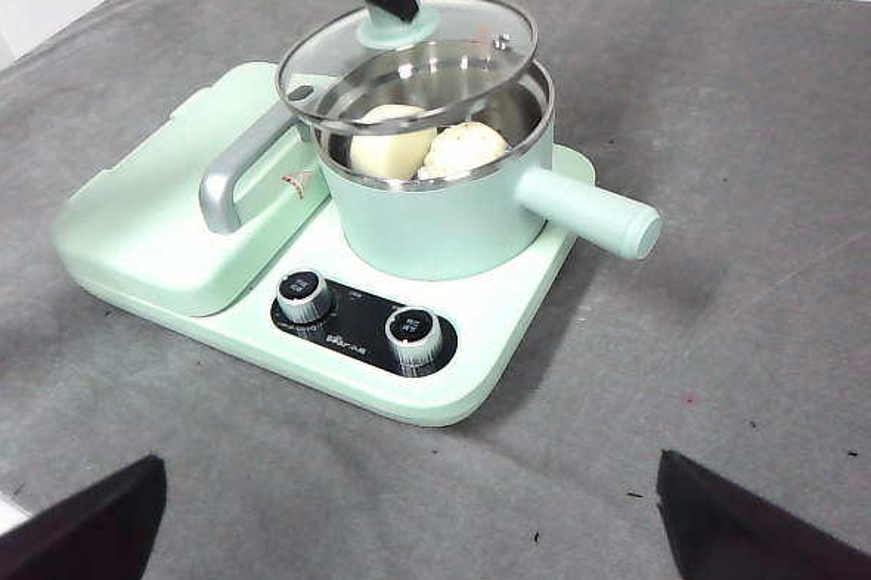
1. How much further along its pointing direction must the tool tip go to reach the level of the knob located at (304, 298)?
12 inches
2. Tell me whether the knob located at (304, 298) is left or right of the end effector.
Left
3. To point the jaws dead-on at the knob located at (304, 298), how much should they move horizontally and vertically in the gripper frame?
Left: 3 inches / down: 3 inches
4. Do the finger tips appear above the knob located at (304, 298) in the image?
No
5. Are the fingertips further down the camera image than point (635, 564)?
No
